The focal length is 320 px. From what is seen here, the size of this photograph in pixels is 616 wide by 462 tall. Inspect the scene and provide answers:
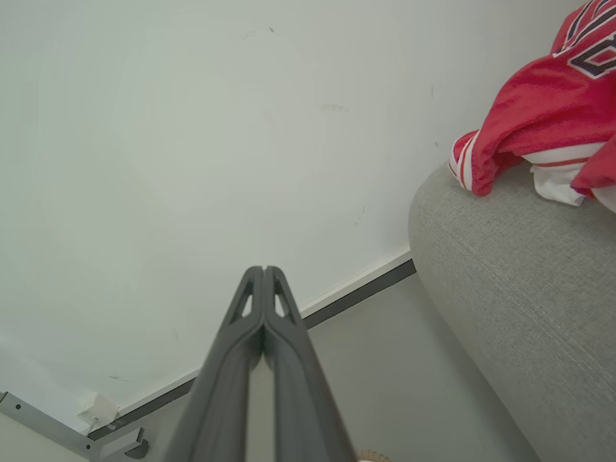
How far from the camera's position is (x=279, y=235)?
2.261 ft

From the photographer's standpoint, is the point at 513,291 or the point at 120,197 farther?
the point at 120,197

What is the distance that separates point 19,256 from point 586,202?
0.950 meters

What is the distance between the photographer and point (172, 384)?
846 millimetres

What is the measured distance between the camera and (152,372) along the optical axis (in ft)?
2.710

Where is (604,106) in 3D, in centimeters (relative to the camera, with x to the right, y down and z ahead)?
(20.4, -8.6, 23.7)

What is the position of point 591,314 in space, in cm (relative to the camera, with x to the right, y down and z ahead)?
(17.7, 5.2, 20.6)

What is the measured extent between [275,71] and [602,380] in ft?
1.839

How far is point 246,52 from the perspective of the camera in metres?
0.533

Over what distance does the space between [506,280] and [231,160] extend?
1.609 feet

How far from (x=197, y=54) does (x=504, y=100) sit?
1.512 ft

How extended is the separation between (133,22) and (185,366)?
803 millimetres

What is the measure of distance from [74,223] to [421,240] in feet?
2.210

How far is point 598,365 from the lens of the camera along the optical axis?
192 mm

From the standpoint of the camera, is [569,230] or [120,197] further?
[120,197]

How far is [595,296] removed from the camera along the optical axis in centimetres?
20.9

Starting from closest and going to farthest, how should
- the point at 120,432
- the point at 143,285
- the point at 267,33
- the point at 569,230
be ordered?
1. the point at 569,230
2. the point at 267,33
3. the point at 143,285
4. the point at 120,432

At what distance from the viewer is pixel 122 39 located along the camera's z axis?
1.632ft

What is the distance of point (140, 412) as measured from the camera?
2.872ft

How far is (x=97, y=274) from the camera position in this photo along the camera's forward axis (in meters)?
0.672

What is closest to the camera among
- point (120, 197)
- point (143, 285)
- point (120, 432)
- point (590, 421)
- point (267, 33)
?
point (590, 421)

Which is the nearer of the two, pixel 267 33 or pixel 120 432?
pixel 267 33

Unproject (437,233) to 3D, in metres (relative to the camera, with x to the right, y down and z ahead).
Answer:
(0.142, 0.003, 0.367)
